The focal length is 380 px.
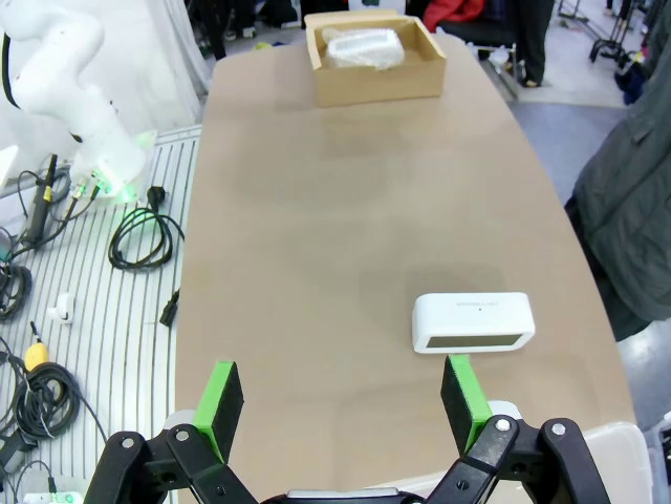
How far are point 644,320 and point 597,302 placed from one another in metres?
0.257

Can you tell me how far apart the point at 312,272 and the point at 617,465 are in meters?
0.451

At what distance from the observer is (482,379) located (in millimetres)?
422

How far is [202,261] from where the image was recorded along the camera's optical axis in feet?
1.735

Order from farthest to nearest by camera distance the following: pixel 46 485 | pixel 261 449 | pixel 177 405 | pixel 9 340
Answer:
pixel 9 340, pixel 46 485, pixel 177 405, pixel 261 449

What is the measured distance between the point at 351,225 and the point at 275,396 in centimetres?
25.7

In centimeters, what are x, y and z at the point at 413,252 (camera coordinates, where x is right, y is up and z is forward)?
(10.6, 1.0, 51.4)

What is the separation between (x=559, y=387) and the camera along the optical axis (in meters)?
0.405

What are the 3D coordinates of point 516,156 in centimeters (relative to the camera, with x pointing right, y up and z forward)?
(31.1, 17.7, 59.5)

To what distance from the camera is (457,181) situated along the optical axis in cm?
57.2

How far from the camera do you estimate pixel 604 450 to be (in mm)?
299

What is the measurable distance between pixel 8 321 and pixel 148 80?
144.7cm

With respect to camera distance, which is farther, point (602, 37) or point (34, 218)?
point (602, 37)

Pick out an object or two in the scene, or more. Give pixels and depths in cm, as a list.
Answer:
- bare clock [474, 321]: 38.6 cm

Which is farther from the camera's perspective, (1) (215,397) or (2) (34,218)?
(2) (34,218)

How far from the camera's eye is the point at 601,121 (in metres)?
2.006

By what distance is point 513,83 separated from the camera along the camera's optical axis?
215.0 cm

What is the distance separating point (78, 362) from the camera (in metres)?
0.597
